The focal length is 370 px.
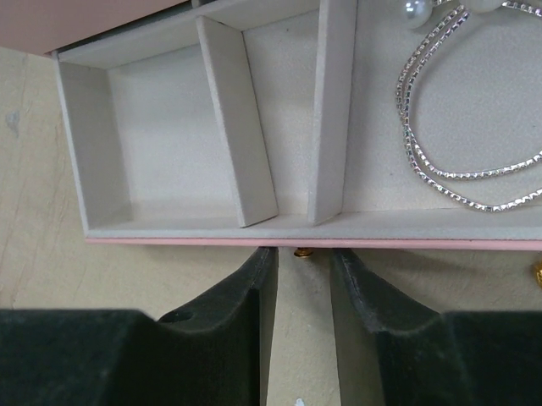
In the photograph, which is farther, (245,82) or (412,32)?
(245,82)

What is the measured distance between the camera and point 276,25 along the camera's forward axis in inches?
5.54

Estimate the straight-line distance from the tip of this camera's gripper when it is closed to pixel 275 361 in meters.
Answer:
0.063

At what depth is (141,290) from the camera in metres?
0.215

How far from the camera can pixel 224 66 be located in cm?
13.9

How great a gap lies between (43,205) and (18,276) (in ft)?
0.217

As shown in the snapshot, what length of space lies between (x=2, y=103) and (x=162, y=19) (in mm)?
185

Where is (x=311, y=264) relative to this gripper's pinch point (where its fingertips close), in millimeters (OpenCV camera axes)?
(4, 9, 9)

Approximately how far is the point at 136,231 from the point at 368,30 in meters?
0.124

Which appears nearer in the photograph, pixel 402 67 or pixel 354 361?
pixel 354 361

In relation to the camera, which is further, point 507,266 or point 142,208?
point 142,208

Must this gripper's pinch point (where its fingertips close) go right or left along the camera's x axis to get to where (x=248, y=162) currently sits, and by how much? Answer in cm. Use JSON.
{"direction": "left", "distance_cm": 2.2}

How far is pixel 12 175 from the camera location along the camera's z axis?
0.884 ft

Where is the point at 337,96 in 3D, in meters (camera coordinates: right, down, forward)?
(0.023, -0.036, 0.123)

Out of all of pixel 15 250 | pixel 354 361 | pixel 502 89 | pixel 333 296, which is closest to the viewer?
pixel 354 361

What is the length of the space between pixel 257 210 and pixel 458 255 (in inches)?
3.04

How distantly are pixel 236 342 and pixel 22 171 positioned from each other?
0.849ft

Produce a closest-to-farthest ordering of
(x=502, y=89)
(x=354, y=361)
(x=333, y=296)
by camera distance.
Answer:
(x=354, y=361)
(x=502, y=89)
(x=333, y=296)

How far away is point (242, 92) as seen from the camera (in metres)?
0.145

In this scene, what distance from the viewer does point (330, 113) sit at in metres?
0.122

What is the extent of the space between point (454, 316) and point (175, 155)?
162mm

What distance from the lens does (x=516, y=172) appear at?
0.367 feet

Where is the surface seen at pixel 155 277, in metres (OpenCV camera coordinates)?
(-0.063, 0.041, 0.207)

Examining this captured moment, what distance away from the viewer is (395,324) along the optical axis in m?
0.065

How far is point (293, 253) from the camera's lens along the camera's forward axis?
0.161 m

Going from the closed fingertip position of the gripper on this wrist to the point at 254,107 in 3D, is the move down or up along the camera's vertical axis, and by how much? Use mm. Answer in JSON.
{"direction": "up", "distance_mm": 56}

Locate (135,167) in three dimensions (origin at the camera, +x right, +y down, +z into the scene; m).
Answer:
(-0.068, -0.018, 0.194)
